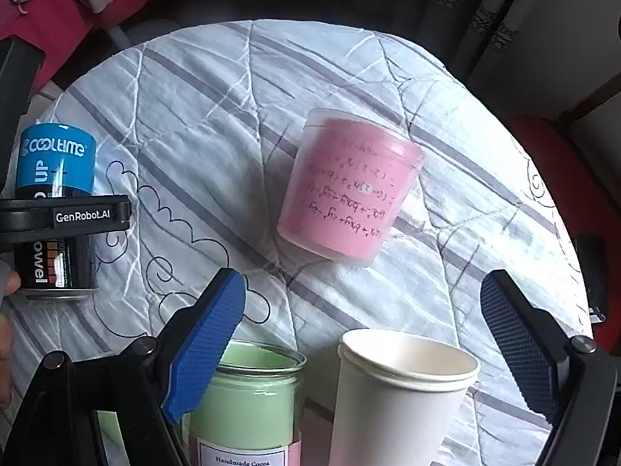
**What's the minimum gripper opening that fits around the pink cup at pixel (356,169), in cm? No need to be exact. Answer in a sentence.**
I'd estimate 6 centimetres.

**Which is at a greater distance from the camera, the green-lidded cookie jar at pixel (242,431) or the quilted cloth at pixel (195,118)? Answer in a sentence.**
The quilted cloth, it's more distant.

